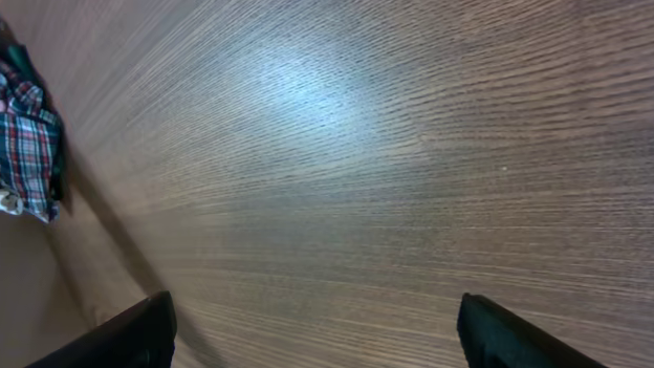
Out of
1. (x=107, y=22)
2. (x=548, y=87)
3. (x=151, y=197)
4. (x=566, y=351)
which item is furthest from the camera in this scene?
(x=151, y=197)

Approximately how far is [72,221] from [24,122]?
0.225 metres

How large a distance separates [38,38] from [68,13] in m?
0.127

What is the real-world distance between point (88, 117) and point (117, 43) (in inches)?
6.26

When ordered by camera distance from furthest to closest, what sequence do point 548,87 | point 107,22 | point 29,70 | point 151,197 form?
point 29,70 > point 151,197 > point 107,22 > point 548,87

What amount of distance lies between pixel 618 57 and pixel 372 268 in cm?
17.4

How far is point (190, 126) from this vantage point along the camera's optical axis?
318 mm

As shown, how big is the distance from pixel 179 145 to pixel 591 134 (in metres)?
0.326

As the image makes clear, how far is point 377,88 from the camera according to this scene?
0.197m

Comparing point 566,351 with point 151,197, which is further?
point 151,197

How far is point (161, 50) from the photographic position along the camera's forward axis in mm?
309

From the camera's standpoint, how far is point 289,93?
23.6 centimetres

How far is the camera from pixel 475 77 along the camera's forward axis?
0.165 metres

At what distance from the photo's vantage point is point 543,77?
14.9 cm

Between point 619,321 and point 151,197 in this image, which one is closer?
point 619,321

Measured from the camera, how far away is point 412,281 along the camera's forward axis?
22.4 cm

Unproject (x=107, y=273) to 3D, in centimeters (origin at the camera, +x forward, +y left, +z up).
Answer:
(62.0, 40.6, -16.5)

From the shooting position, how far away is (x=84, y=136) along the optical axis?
1.585ft

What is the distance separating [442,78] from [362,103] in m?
0.050

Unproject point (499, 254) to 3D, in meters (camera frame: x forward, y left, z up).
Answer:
(0.184, -0.094, -0.038)

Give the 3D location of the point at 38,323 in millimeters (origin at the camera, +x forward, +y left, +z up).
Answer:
(764, 660, -319)

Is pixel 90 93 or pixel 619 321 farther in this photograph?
pixel 90 93

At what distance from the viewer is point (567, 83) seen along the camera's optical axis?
145 mm
